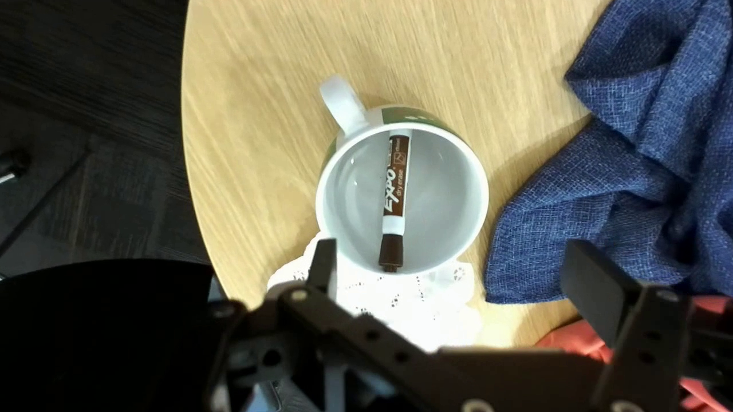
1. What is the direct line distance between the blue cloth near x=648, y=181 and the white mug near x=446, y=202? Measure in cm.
Around 18.0 cm
